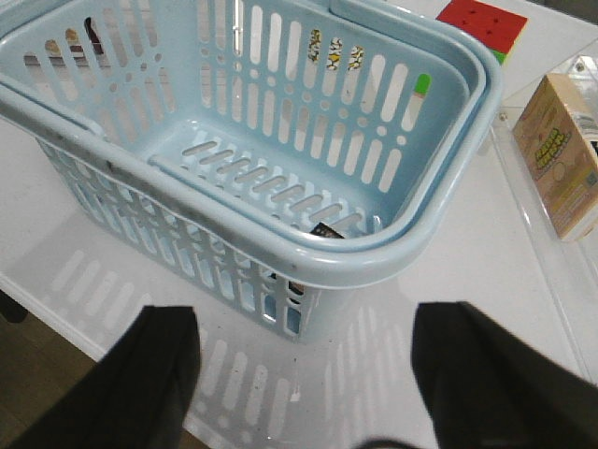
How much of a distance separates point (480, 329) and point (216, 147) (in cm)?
42.6

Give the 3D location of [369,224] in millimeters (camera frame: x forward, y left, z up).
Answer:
(450, -72, -10)

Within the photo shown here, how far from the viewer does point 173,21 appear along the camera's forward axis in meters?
0.42

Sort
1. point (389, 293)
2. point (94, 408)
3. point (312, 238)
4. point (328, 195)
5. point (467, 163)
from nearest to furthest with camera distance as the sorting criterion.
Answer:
point (94, 408) → point (312, 238) → point (467, 163) → point (389, 293) → point (328, 195)

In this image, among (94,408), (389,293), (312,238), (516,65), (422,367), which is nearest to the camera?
(94,408)

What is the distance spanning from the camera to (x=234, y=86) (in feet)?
1.51

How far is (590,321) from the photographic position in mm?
412

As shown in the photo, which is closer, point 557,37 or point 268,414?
point 268,414

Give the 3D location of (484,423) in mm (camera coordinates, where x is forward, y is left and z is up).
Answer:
(74, -30, -33)

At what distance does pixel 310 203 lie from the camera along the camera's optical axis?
1.499 ft

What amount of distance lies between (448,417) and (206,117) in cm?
45.9

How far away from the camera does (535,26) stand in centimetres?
69.9

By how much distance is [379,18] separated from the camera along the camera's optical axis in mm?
341

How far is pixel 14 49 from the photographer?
302mm

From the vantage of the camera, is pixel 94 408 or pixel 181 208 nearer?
pixel 94 408

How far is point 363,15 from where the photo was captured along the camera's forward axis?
1.133 ft

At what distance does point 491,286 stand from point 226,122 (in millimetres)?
312

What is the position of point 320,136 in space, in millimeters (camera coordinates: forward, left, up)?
(450, -23, 76)

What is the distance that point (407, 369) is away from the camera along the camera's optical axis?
1.224 feet

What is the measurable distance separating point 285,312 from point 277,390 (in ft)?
0.25

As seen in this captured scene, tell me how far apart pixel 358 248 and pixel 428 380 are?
4.51 inches

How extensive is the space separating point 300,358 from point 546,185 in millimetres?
307

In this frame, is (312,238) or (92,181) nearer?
(312,238)
